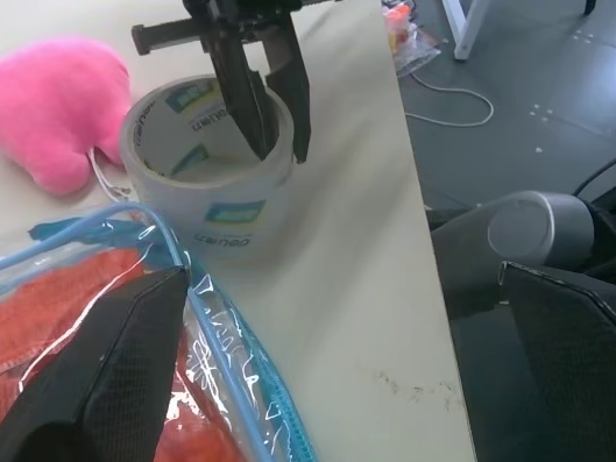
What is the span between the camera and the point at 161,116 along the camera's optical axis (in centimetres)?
24.8

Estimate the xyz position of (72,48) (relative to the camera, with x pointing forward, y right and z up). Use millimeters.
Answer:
(284, -147, 114)

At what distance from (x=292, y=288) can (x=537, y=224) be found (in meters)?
0.247

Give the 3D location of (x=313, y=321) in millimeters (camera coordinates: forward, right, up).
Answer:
(239, 3, -48)

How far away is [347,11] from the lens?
396 millimetres

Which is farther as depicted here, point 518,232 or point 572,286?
point 518,232

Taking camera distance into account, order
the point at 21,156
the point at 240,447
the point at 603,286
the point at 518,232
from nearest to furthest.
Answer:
the point at 603,286 → the point at 240,447 → the point at 21,156 → the point at 518,232

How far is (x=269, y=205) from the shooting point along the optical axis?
23.9 cm

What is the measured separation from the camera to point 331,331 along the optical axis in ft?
0.779

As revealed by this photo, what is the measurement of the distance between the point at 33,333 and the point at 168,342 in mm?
162

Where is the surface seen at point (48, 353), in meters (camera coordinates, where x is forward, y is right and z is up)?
(0.202, -0.118, -0.056)

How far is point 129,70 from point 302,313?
0.777 feet

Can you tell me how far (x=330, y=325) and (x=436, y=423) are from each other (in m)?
0.069

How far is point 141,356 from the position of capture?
0.232ft

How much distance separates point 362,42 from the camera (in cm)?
37.2

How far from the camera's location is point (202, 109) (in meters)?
0.259

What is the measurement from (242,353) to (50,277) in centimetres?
10.3

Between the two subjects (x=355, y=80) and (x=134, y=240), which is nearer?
(x=134, y=240)

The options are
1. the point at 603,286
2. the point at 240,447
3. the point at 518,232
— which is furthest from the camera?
the point at 518,232

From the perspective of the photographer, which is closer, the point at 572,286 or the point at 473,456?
the point at 572,286

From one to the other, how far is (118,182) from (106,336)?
237mm

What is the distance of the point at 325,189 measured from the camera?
28.7 cm

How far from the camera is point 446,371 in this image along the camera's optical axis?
228 millimetres
